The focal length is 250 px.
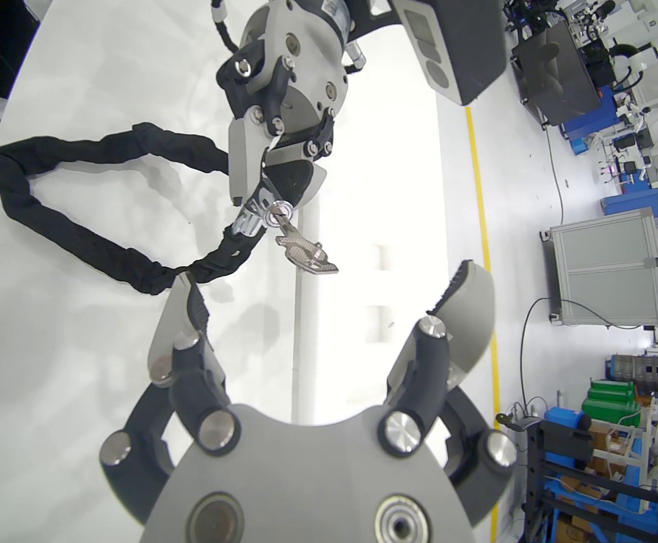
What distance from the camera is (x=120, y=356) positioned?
0.215 meters

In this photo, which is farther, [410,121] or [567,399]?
[567,399]

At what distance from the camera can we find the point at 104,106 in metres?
0.226

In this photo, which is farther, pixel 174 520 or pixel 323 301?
pixel 323 301

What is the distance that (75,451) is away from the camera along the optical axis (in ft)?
0.623

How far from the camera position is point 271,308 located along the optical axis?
283 millimetres

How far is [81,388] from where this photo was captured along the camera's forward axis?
199mm

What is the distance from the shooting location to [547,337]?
2156mm

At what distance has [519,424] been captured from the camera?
1.468 meters

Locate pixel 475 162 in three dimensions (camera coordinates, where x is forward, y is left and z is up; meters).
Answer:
(1.816, -1.224, 0.771)

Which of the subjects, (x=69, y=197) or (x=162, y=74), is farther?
(x=162, y=74)

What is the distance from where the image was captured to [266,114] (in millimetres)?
139

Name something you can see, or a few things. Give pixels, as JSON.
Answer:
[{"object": "black chain", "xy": [76, 236]}]

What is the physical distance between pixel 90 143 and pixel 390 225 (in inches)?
13.38

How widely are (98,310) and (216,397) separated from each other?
21.7 centimetres

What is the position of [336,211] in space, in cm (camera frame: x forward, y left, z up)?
(29.4, -2.3, 6.1)

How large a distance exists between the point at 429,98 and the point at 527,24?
4197mm

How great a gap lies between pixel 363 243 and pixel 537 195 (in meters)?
3.113
